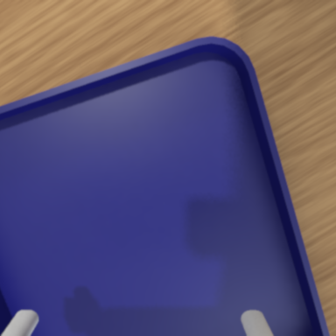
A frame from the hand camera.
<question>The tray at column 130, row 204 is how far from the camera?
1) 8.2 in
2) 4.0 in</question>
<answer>1</answer>
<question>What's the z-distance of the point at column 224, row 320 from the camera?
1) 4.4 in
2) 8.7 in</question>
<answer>2</answer>
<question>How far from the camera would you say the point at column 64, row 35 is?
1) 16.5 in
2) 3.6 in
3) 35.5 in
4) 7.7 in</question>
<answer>4</answer>
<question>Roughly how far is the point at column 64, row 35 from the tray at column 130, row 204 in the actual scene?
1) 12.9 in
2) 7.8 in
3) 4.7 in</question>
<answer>3</answer>
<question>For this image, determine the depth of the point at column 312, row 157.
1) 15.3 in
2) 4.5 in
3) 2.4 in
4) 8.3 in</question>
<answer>4</answer>
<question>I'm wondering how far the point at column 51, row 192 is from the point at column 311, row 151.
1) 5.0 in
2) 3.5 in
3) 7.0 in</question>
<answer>3</answer>
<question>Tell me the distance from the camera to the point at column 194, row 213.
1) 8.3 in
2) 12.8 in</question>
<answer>1</answer>
